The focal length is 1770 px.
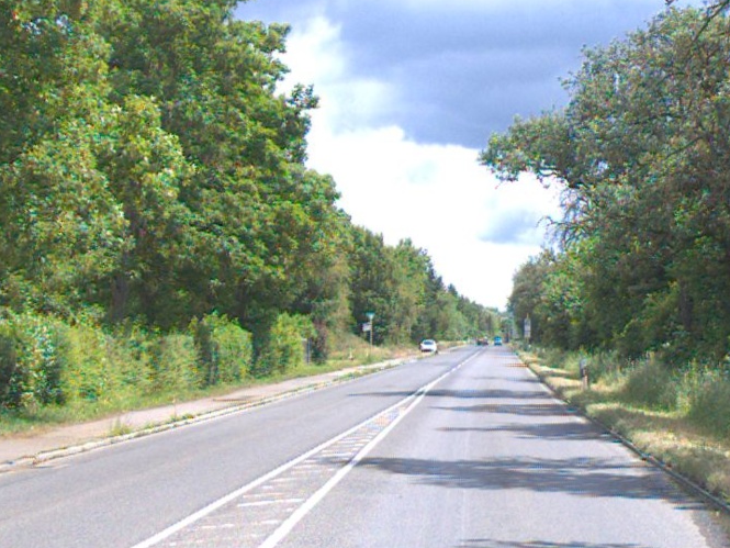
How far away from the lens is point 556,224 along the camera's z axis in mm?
77291

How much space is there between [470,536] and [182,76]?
39539 millimetres

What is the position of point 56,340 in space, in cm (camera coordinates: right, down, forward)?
(-719, 152, 4227)

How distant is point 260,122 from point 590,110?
16083mm

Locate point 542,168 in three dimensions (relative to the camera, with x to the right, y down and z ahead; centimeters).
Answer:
(547, -307, 5418)

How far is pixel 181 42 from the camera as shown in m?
55.0

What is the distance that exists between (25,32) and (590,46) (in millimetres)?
27887

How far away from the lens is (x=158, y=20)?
5104cm

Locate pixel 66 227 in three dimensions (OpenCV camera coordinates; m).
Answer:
(-5.43, -0.79, 33.00)

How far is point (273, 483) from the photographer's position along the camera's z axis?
19960mm

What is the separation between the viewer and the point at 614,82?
5406cm

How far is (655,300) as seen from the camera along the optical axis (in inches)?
2595

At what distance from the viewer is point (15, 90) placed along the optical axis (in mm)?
32575

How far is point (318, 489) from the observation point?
1905cm

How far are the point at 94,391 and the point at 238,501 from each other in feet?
96.4

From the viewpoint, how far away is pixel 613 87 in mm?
53942
